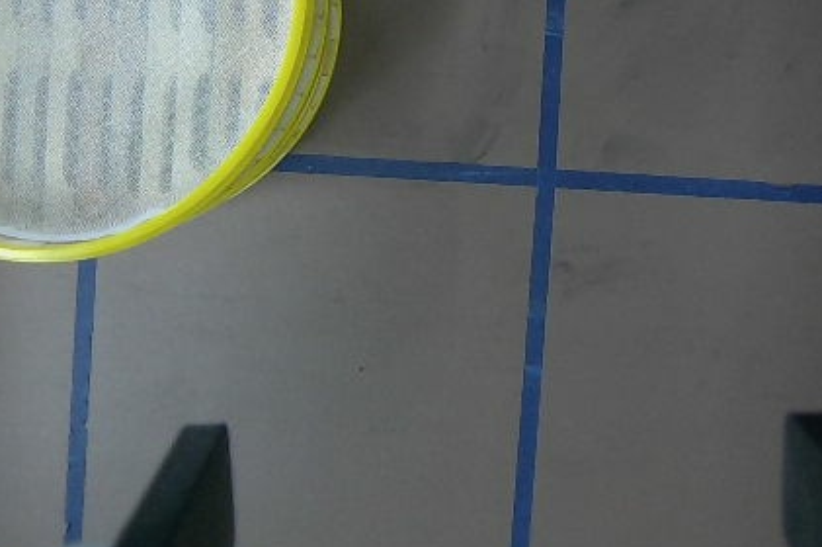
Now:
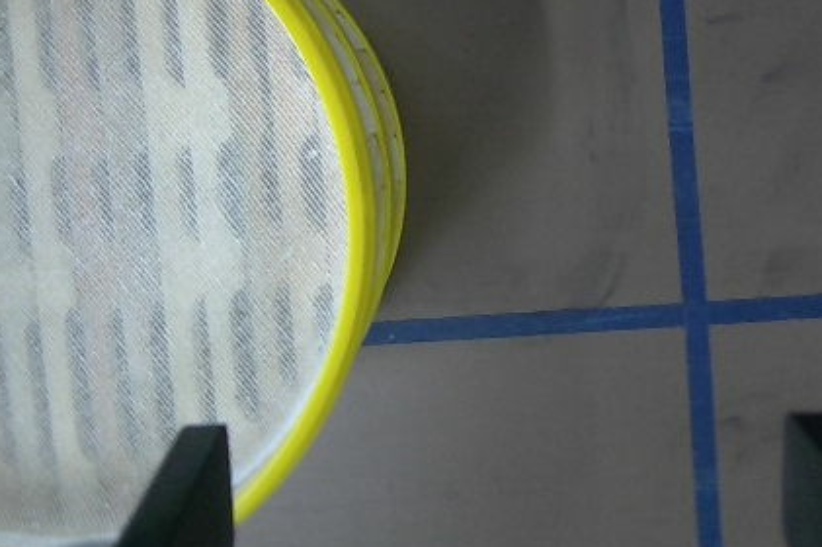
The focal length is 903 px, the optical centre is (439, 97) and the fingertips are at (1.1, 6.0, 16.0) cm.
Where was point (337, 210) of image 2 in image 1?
[285, 23]
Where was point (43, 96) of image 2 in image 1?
out of view
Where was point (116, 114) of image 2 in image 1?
out of view
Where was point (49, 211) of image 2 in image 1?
out of view
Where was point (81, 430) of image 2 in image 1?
[67, 163]
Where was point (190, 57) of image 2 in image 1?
out of view
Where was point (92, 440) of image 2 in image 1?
[74, 171]
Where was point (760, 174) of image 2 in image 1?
[608, 77]
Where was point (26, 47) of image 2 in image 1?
out of view
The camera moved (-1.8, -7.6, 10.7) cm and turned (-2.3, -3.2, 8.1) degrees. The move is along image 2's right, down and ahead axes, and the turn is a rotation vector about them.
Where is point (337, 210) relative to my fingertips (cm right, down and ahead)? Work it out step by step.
Same point in image 1: (285, 23)
Lens distortion: small
With the camera's turn undone = (285, 23) rotated by (2.3, 3.2, -8.1) degrees = (324, 6)
Parallax in y = 6 - 210 = -204 px
Pixels from centre = 6 - 97 = -91 px
Depth = (focal length * move down - pixels from centre * move ahead) / parallax = (903 * (-7.6) - (-91) * 10.7) / (-204) = (-6862.8 - (-973.7)) / (-204) = -5889.1 / (-204) = 28.9 cm
Right of the camera = (x - centre x) * depth / focal length = (337 - 439) * 28.9 / 903 = -3.3 cm
Down from the camera = (y - centre y) * depth / focal length = (210 - 97) * 28.9 / 903 = 3.6 cm
Offset = (right, down, depth) - fingertips = (-3.3, 3.6, 28.9) - (1.1, 6.0, 16.0) = (-4.4, -2.4, 12.9) cm
If I closed now, would that point be between the fingertips? no
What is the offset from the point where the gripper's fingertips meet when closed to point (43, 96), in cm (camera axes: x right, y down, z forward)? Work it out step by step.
Same point in image 1: out of view, so can't triangulate
Estimated depth ~ 29.3 cm
Right of the camera = (x - centre x) * depth / focal length = (43 - 439) * 29.3 / 903 = -12.8 cm
Down from the camera = (y - centre y) * depth / focal length = (96 - 97) * 29.3 / 903 = 0.0 cm
Offset = (right, down, depth) - fingertips = (-12.8, 0.0, 29.3) - (1.1, 6.0, 16.0) = (-13.9, -6.0, 13.3) cm
If I closed now, would that point be between the fingertips? no
